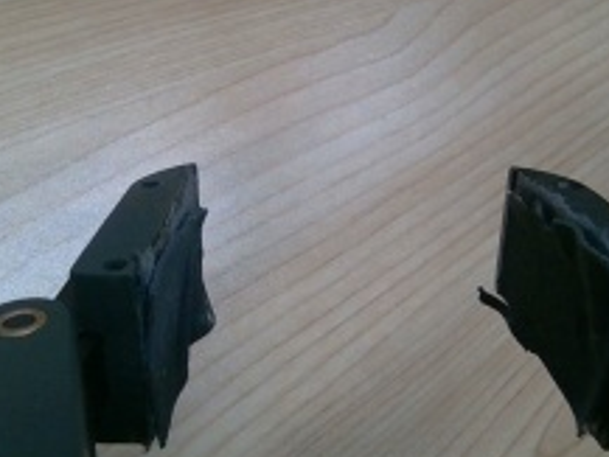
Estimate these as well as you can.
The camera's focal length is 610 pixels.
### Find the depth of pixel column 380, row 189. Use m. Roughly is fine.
The depth is 0.17 metres.

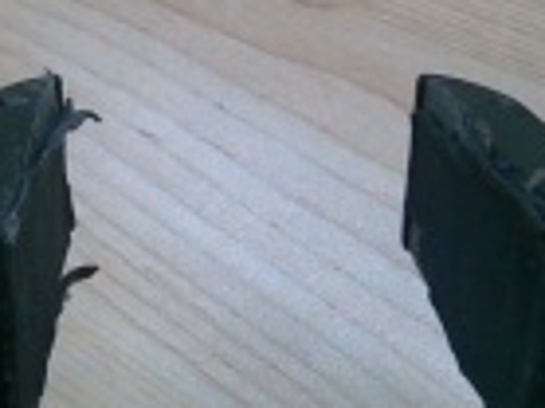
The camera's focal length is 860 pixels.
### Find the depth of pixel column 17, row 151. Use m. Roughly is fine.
The depth is 0.08 metres.

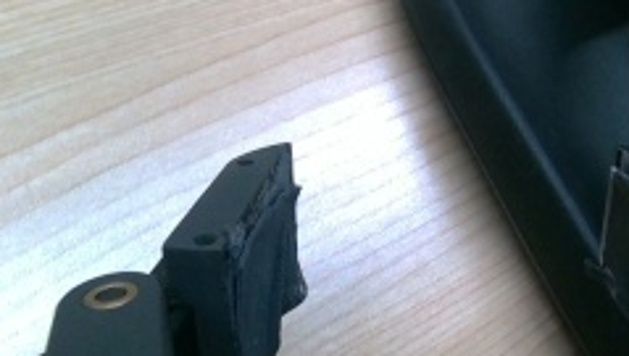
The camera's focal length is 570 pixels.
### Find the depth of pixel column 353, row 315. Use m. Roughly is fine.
The depth is 0.14 metres.

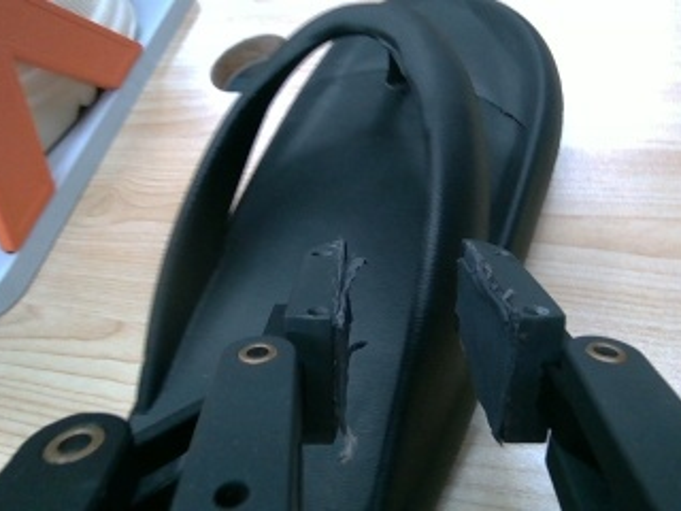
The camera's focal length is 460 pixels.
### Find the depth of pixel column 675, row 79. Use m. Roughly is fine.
The depth is 0.19 metres.

